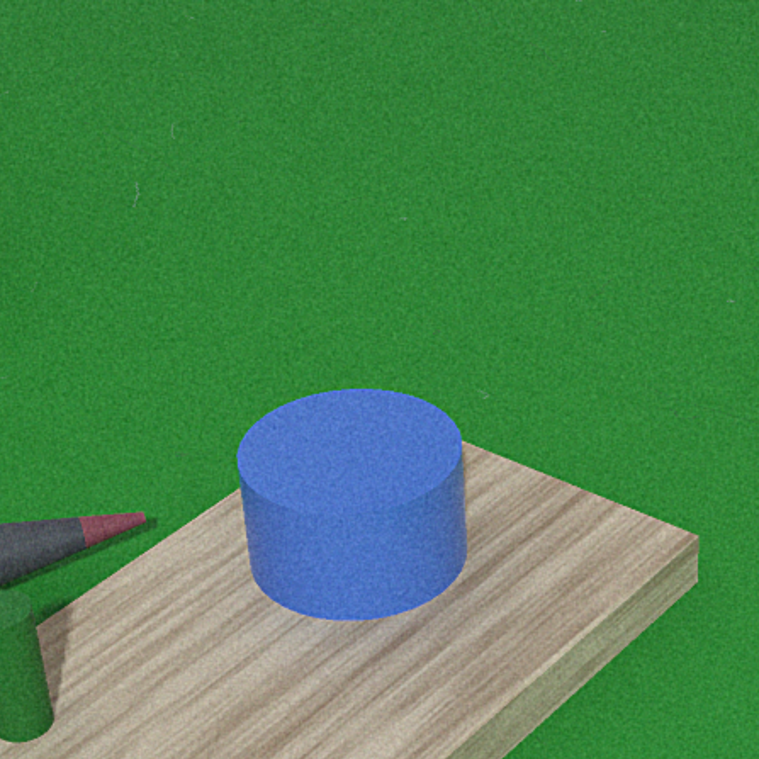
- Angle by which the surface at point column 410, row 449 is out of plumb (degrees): 90
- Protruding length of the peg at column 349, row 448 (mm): 18
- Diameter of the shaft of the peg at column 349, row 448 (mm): 32
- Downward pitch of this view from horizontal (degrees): 32
